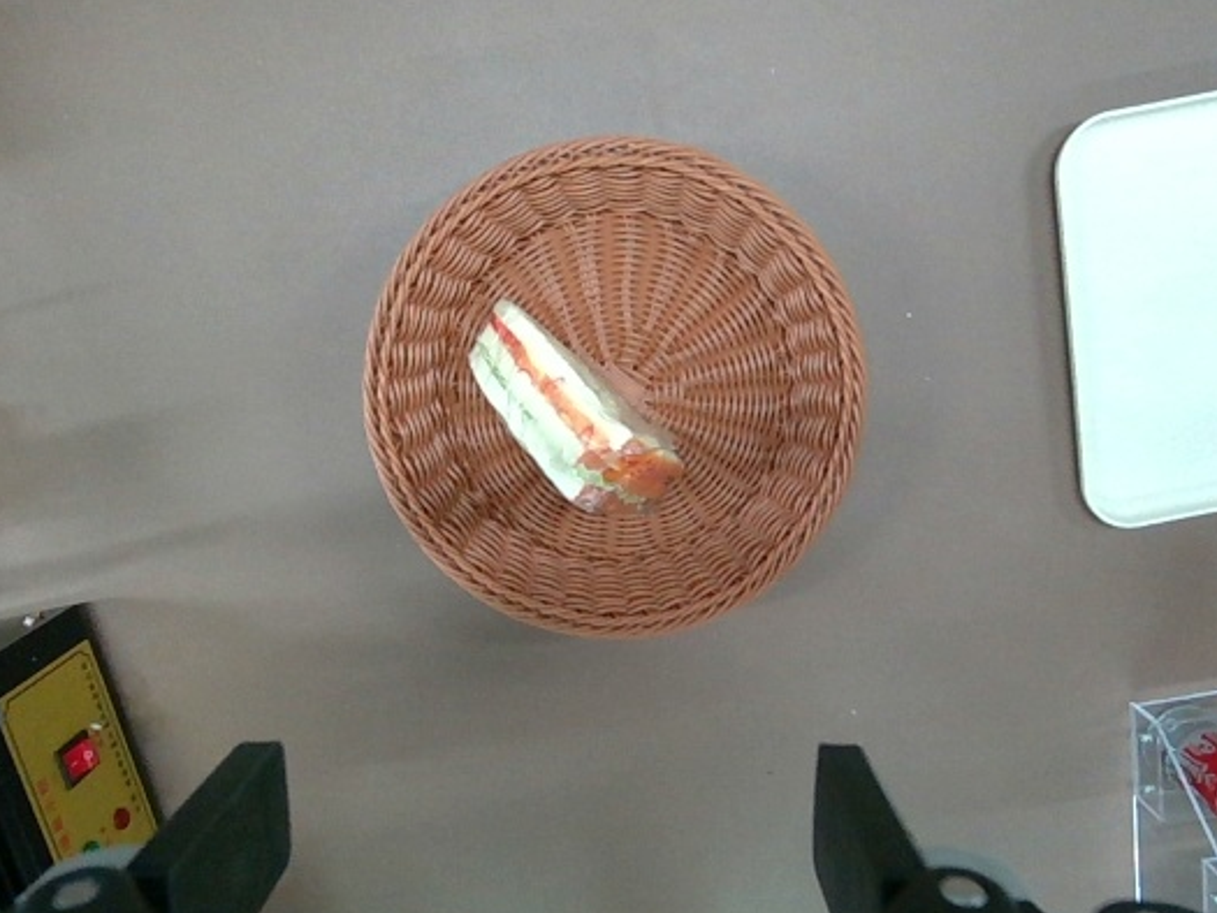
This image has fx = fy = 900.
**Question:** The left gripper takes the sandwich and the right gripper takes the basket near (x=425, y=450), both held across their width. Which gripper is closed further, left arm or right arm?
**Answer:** Left arm.

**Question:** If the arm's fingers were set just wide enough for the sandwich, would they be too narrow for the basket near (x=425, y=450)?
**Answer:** Yes.

